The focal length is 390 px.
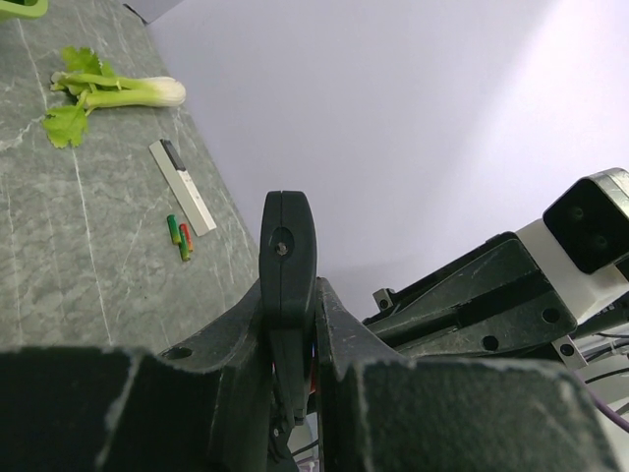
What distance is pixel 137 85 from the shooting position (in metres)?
0.549

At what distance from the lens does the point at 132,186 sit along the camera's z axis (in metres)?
0.479

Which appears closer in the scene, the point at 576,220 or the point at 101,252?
the point at 576,220

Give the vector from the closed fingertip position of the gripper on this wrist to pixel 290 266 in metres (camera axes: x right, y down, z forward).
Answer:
(0.001, -0.011, -0.059)

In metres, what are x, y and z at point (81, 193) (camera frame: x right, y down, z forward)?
(-0.236, -0.046, 0.389)

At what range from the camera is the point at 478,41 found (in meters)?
0.736

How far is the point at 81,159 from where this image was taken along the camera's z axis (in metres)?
0.412

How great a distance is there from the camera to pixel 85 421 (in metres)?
0.031

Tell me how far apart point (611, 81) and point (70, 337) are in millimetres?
934

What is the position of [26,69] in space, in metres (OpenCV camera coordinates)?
(-0.299, -0.176, 0.397)

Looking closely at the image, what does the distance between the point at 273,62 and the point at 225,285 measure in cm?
48.7

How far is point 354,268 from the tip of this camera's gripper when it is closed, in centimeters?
67.7

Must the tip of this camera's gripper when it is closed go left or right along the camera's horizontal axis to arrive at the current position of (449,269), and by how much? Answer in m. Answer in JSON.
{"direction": "right", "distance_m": 0.084}

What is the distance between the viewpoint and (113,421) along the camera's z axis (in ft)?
0.105

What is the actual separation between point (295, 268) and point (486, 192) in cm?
76.7

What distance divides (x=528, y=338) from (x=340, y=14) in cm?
77.0

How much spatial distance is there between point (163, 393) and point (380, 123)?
793mm

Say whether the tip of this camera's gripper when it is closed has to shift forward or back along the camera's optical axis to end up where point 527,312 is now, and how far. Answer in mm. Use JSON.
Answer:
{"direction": "forward", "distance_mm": 39}

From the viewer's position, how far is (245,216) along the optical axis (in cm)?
83.6

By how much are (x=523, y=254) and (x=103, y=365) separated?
21.0cm

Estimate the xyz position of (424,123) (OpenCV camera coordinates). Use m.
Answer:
(0.222, -0.230, 0.767)

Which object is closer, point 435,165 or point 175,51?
point 435,165

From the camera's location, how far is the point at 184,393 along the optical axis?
1.81 inches

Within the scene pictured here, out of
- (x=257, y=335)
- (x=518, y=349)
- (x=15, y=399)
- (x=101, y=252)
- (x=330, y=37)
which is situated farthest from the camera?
(x=330, y=37)

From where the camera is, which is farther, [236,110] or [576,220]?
[236,110]

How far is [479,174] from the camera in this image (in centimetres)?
76.3

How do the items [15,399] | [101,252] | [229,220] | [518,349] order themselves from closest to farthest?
[15,399] < [518,349] < [101,252] < [229,220]
